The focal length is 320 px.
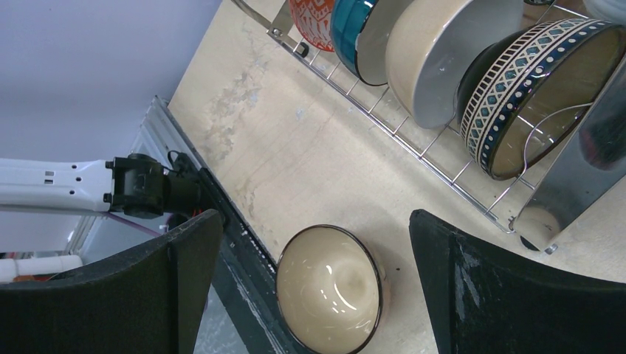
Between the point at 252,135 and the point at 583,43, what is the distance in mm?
429

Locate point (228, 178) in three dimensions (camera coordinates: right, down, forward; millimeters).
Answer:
(-151, -7, 536)

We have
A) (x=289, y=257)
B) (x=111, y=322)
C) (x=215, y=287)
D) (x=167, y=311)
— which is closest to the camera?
(x=111, y=322)

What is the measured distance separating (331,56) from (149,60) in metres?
0.431

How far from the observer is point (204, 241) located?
125 millimetres

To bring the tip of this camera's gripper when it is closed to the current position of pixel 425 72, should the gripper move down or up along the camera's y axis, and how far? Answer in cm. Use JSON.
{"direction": "up", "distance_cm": 9.1}

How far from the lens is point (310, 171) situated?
0.437 meters

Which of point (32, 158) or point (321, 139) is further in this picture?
point (32, 158)

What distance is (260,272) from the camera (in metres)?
0.459

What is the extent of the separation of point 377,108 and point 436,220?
0.288 meters

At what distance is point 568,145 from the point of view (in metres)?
0.112

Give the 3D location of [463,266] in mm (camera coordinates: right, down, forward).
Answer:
(43, 25, 95)

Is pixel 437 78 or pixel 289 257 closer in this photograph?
pixel 437 78

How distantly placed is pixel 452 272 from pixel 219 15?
2.215 feet

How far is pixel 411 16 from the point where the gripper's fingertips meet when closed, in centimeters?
17.5

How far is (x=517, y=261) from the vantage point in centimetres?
8.6

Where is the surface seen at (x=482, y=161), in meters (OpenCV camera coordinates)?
(0.109, -0.014, 0.213)

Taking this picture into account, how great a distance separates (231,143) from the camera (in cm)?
54.5

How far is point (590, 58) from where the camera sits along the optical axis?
190mm

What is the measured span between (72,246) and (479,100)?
1.047m

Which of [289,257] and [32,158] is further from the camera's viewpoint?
[32,158]

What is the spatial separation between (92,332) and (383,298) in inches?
10.60

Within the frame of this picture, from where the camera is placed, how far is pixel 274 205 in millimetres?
467

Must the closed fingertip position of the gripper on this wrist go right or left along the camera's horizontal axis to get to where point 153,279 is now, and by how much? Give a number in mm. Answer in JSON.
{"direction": "left", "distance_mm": 44}

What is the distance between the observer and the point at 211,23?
0.640 m

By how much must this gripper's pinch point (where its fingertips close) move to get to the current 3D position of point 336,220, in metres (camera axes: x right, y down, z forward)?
(0.023, 0.032, 0.253)

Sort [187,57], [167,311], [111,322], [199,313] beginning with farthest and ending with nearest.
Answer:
[187,57] → [199,313] → [167,311] → [111,322]
